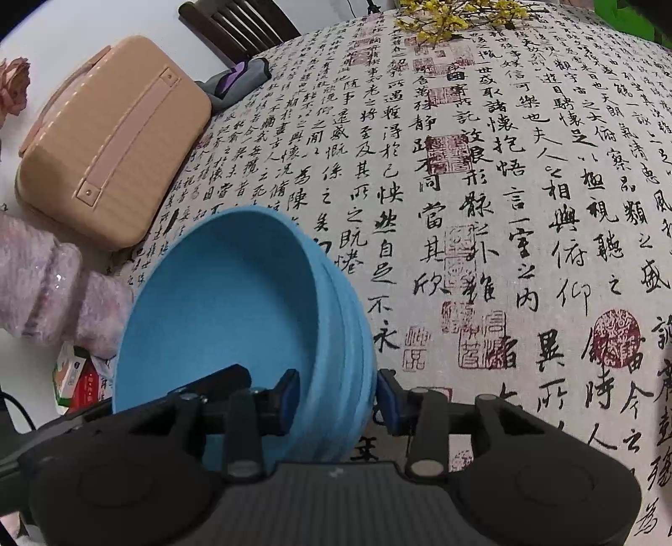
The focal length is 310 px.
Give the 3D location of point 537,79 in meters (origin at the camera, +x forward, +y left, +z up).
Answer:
(0.227, -0.225, 0.251)

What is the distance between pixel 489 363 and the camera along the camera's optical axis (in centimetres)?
17.6

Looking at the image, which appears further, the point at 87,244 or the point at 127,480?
the point at 87,244

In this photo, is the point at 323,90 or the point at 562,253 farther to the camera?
the point at 323,90

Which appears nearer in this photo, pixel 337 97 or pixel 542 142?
pixel 542 142

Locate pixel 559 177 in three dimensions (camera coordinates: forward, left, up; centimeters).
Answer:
(19.0, -17.9, 10.1)

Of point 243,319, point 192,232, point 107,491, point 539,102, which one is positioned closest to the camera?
point 107,491

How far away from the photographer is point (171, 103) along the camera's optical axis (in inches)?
14.79

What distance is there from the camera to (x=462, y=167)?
0.755 feet

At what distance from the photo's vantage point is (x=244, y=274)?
0.179 metres

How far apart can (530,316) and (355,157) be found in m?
0.214

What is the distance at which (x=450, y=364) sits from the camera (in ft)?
0.613

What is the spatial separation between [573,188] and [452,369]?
0.573ft

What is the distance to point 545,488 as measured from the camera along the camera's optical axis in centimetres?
4.3

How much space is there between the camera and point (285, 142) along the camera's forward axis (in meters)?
0.341

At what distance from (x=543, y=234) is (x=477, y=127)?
0.418 ft

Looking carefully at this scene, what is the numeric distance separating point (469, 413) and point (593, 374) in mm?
129

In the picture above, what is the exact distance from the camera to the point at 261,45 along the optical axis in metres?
0.720

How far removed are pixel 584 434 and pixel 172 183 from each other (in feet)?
1.931

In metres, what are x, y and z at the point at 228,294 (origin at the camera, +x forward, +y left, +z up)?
(0.184, 0.067, 0.005)

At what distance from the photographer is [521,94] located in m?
0.229

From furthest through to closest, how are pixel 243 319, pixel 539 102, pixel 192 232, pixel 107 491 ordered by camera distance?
pixel 539 102 > pixel 243 319 > pixel 192 232 > pixel 107 491

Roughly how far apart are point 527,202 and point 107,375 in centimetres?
51.7
